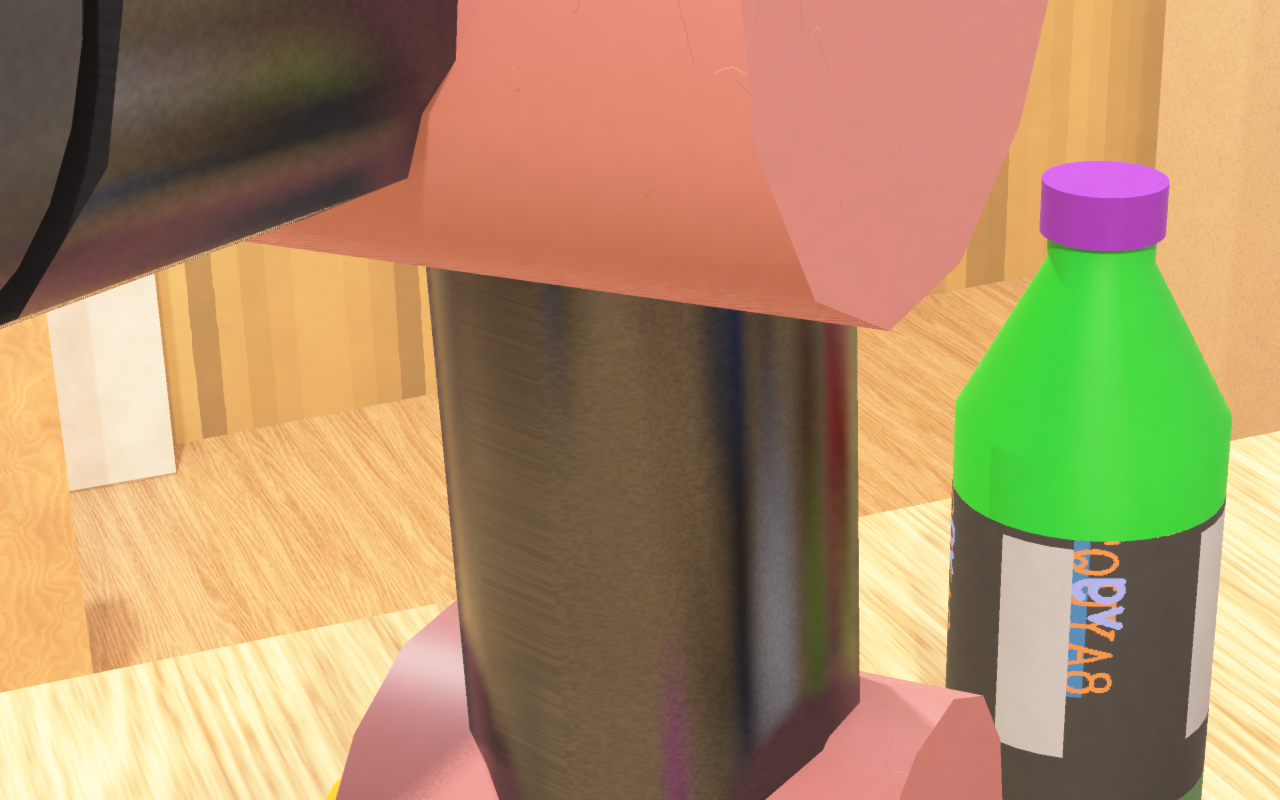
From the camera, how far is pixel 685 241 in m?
0.174

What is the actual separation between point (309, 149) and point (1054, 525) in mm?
413

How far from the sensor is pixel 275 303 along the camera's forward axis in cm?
285.7

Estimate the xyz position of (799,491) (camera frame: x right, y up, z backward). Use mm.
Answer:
(24, -14, -347)

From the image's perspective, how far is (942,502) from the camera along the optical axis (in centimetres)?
84.8

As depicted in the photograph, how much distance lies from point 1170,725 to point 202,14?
1.557 feet

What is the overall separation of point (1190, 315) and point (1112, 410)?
7.428 feet

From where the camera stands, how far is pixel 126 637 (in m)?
2.401

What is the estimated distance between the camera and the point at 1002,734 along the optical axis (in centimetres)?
58.1

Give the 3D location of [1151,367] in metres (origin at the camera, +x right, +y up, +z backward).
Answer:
(0.121, 0.008, -0.547)

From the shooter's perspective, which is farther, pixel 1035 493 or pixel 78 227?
pixel 1035 493

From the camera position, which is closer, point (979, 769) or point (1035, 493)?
point (979, 769)

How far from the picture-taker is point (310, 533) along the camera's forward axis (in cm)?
262.0

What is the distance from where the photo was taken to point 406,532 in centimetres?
261.7

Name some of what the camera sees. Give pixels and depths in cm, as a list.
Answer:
- bottle (1091, 510): 54.8 cm

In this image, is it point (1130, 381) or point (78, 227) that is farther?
point (1130, 381)

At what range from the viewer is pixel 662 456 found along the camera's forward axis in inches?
13.20

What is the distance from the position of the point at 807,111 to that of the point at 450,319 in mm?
182
